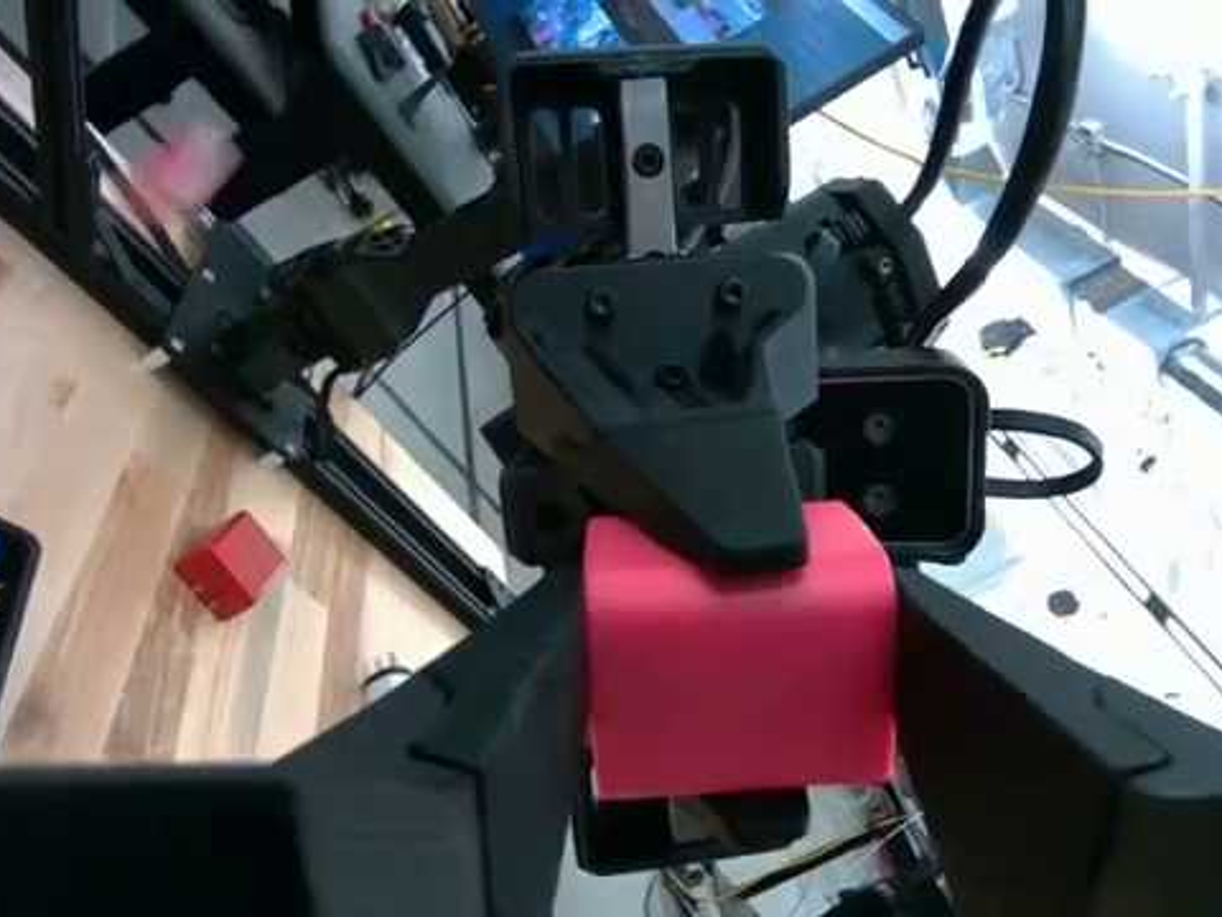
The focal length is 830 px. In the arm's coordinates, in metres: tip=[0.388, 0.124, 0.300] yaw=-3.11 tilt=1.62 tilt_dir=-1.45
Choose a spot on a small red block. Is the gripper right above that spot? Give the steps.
Small red block: at (742, 666)
Spot straight below the gripper: (738, 604)
Error right in the picture ≈ -0.001 m
Error up in the picture ≈ -0.017 m
Picture right, in the arm's axes = (cos(yaw), sin(yaw)) = (cos(-3.11), sin(-3.11)) = (-1.000, -0.032)
Picture up, in the arm's axes = (-sin(yaw), cos(yaw)) = (0.032, -1.000)
Move = error right * picture right + error up * picture up = -0.001 * (-1.000, -0.032) + (-0.017) * (0.032, -1.000) = (0.000, 0.017) m
New position = tip + move = (0.388, 0.124) + (0.000, 0.017) = (0.388, 0.141) m
Length of the move = sqrt(0.000^2 + 0.017^2) = 0.017 m
Lined up (within 0.02 m)? 0.017 < 0.02, so yes
